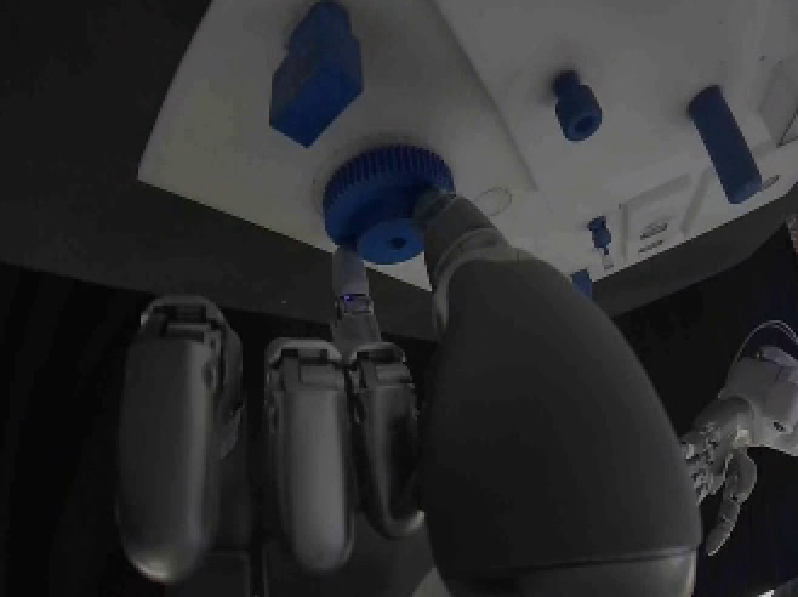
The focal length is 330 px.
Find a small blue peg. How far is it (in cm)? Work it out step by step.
Location: (573, 103)
Edges: (563, 74), (588, 137)
Apparent size = sqrt((588 - 563)**2 + (137 - 74)**2) = 68 px
Actual size ~ 1.7 cm
Distance from the camera = focal length * actual size / apparent size = 330 * 1.7 / 68 = 8.2 cm
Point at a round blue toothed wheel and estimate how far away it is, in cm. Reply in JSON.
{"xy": [384, 192], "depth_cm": 12.1}
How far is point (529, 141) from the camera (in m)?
0.111
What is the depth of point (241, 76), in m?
0.076
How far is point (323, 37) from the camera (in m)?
0.061
